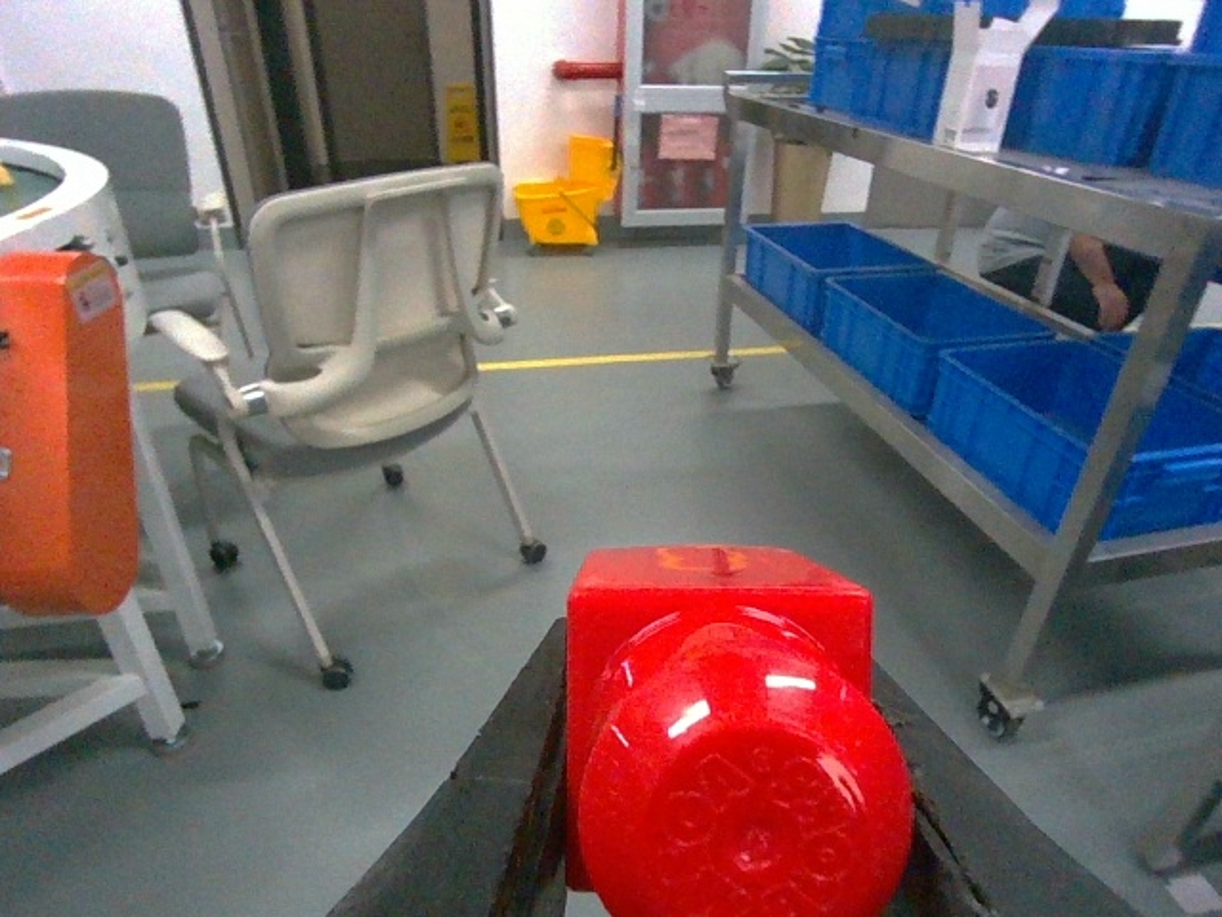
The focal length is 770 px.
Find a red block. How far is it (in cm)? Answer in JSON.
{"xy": [726, 715], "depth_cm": 6.1}
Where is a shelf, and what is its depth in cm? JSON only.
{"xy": [955, 184], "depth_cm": 132.5}
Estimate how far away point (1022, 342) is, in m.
1.519
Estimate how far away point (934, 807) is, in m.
0.067
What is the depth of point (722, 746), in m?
0.060
